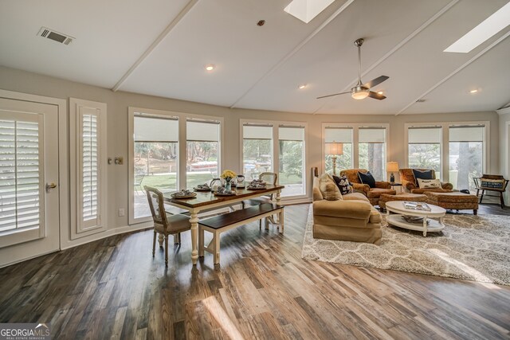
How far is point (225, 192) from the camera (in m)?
3.206
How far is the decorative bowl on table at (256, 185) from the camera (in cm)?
376.2
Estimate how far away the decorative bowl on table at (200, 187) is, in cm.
356.1
